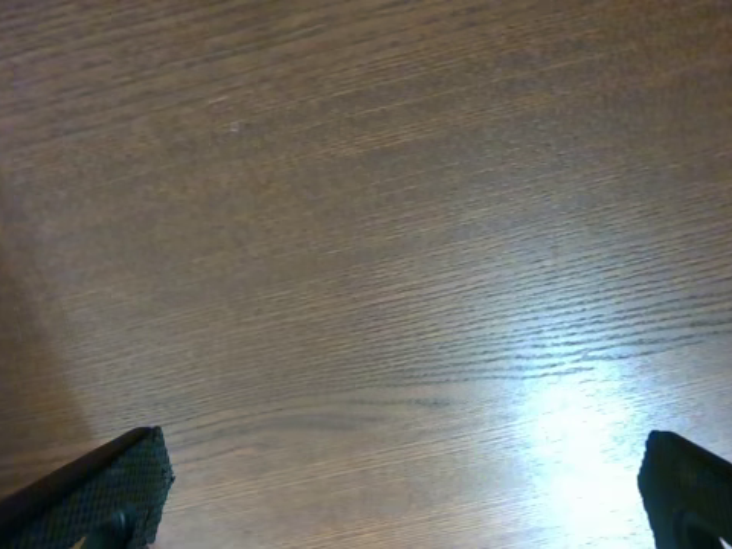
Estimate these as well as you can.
point (618, 43) distance to camera: 0.196 metres
point (209, 366) depth value: 0.250 metres
point (699, 102) z distance from camera: 0.203 metres
